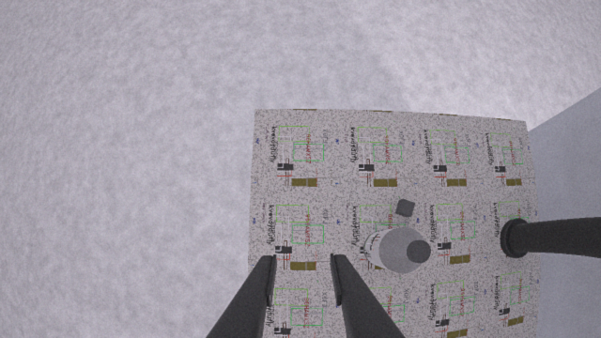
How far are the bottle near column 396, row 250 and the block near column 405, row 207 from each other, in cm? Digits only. 18
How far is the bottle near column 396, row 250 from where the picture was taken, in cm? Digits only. 39
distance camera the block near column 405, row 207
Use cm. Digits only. 56
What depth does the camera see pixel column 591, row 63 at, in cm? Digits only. 149
